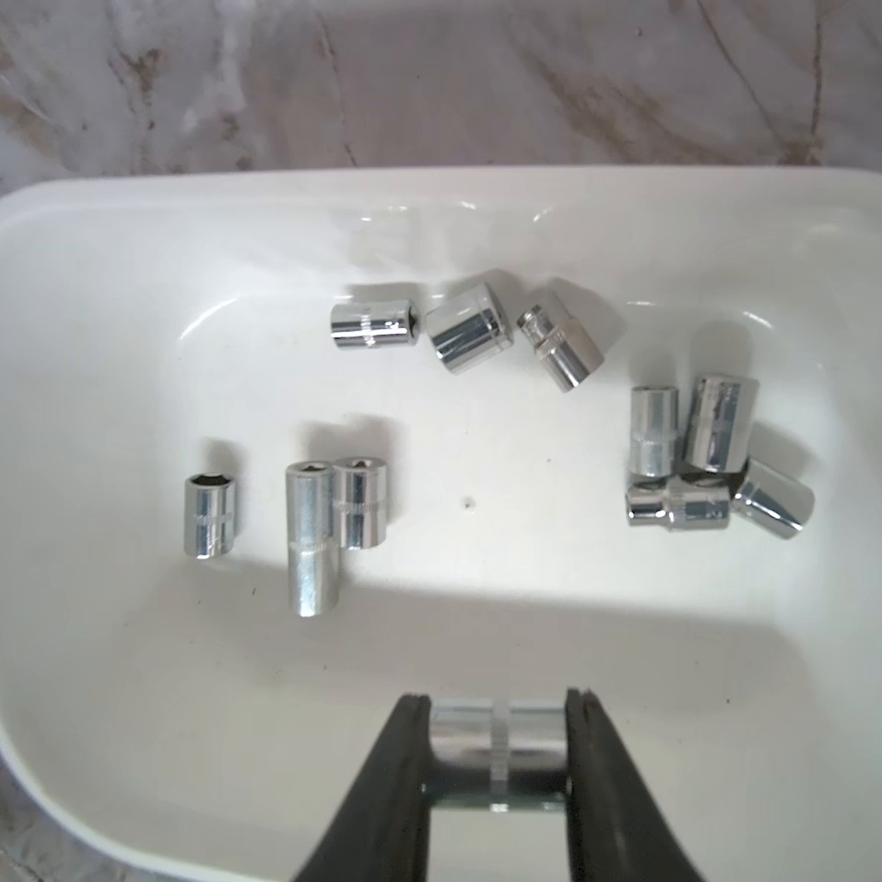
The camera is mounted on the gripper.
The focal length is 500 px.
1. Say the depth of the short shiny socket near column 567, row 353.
0.147 meters
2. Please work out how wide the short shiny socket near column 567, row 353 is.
0.016 meters
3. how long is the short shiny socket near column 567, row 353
0.026 meters
